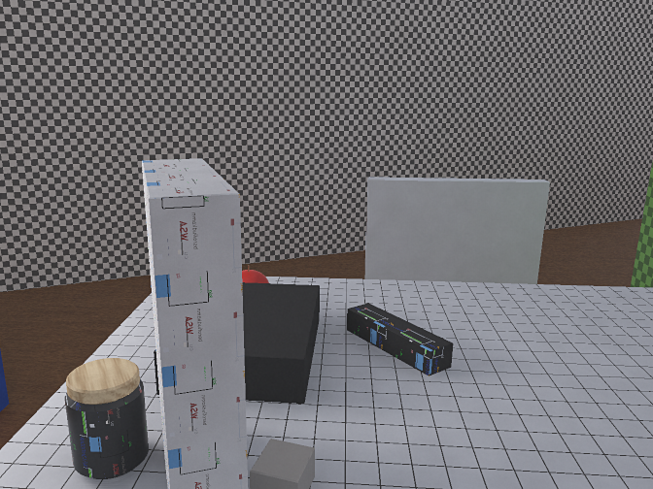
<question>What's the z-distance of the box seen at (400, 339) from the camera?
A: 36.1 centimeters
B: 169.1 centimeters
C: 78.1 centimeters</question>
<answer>C: 78.1 centimeters</answer>
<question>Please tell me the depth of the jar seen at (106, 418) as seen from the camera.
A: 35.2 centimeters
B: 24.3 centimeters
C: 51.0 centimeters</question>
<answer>C: 51.0 centimeters</answer>
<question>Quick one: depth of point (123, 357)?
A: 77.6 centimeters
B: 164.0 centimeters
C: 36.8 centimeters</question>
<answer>A: 77.6 centimeters</answer>
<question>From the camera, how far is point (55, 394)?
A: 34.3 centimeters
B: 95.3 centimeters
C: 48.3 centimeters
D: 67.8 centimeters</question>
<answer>D: 67.8 centimeters</answer>
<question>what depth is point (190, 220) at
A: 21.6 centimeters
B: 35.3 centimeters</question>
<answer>B: 35.3 centimeters</answer>
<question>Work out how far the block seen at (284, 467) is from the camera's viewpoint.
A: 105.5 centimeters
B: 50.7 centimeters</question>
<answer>B: 50.7 centimeters</answer>
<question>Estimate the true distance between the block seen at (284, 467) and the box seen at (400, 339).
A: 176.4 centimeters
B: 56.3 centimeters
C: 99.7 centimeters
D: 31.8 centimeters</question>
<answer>D: 31.8 centimeters</answer>
